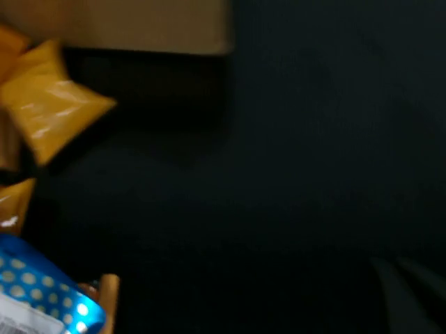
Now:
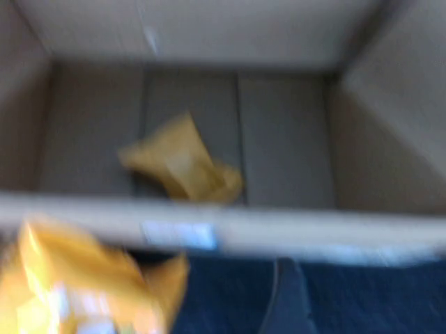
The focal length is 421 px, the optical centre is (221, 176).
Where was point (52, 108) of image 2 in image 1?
out of view
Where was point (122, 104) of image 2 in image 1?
out of view
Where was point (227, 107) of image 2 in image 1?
out of view
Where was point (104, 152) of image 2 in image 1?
out of view
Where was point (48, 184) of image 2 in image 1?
out of view
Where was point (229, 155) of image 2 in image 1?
out of view
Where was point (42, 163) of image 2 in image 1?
out of view
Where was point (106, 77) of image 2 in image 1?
out of view
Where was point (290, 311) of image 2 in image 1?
on the gripper
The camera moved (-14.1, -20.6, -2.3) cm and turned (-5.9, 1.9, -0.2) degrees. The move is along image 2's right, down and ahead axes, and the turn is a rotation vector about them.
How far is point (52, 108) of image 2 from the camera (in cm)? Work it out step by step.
In image 1: out of view, so can't triangulate
Depth ≈ 39.3 cm
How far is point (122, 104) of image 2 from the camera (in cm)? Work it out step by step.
In image 1: out of view, so can't triangulate
Depth ≈ 40.0 cm
